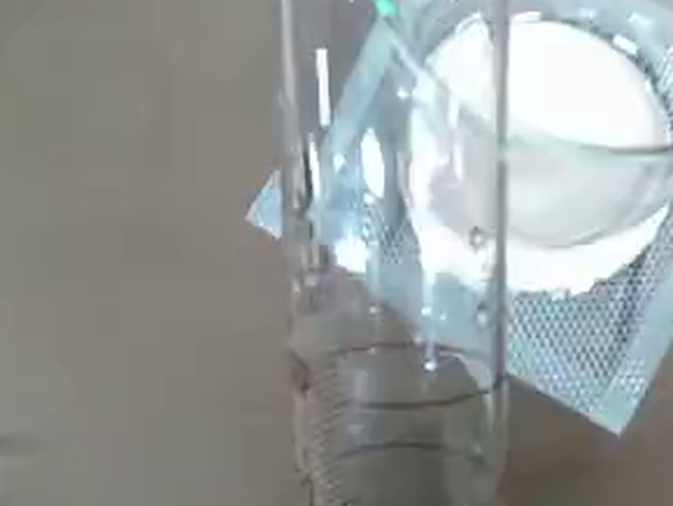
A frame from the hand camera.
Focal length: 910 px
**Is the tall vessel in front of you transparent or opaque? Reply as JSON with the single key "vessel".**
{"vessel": "transparent"}

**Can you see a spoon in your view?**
No, there isn't one.

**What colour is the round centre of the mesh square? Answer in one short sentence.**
It is white.

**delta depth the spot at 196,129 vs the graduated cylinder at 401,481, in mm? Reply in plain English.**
308 mm, approximately.

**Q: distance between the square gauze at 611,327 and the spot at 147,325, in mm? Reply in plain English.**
Looks like 222 mm.

